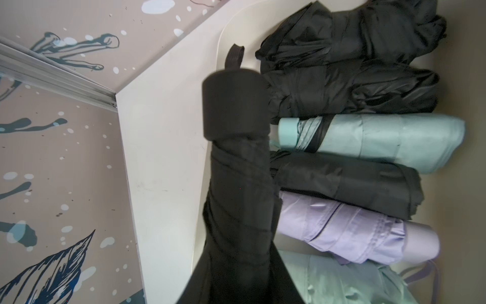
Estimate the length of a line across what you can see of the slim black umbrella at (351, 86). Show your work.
Actual size ≈ 5.2 cm
Edges: (349, 60), (353, 112)
Apparent size = sqrt((353 - 349)^2 + (112 - 60)^2) = 52 px
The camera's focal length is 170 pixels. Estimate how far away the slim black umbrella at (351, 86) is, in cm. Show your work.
Distance from the camera = focal length * actual size / apparent size = 170 * 5.2 / 52 = 17.0 cm
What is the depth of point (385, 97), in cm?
16.1
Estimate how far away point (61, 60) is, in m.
0.378
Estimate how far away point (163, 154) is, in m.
0.352
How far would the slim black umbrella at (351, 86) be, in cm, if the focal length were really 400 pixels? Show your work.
Distance from the camera = focal length * actual size / apparent size = 400 * 5.2 / 52 = 40.0 cm
